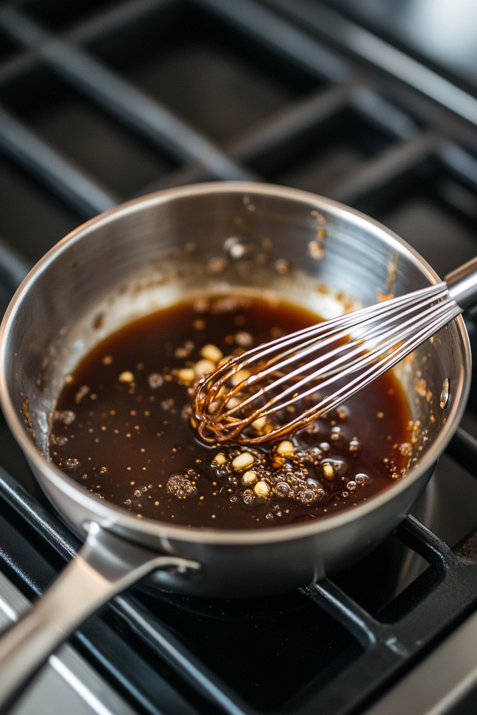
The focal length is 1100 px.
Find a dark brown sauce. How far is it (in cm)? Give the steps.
Position in the image: (164, 444)
Opposite edges: (58, 401), (407, 458)
Span in pixels = √((407 - 58)² + (458 - 401)²) = 354 px
Actual span ≈ 14.5 cm
Depth = focal length · actual span / span in pixels = 1100 · 14.5 / 354 = 45.1 cm
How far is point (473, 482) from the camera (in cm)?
44.2
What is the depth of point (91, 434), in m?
0.45
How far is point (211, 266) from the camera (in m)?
0.52
